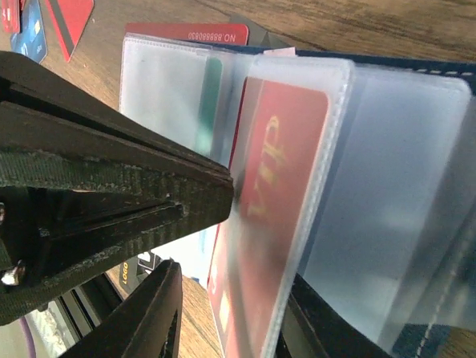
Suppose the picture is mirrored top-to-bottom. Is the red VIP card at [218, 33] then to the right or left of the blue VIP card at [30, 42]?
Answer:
Right.
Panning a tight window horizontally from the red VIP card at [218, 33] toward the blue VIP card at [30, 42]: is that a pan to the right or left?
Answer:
Left.
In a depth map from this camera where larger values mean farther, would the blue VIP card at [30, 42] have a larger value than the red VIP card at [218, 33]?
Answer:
Yes.
